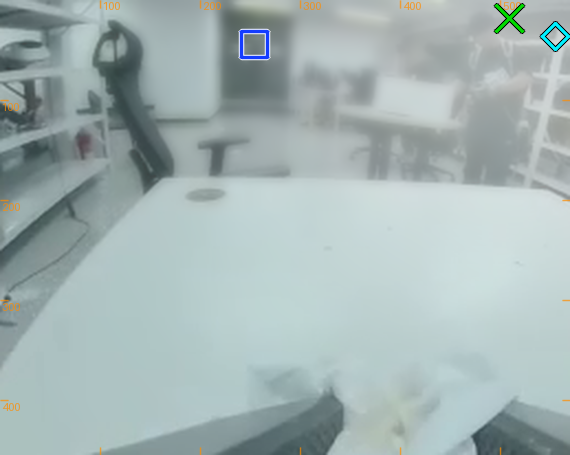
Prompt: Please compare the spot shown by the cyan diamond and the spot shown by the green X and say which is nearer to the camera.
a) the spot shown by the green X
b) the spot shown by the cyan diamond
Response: b) the spot shown by the cyan diamond

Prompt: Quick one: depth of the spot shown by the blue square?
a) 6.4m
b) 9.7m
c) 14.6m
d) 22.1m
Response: a) 6.4m

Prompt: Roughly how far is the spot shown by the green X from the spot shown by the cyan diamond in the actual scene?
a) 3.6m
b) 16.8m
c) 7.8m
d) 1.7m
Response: d) 1.7m

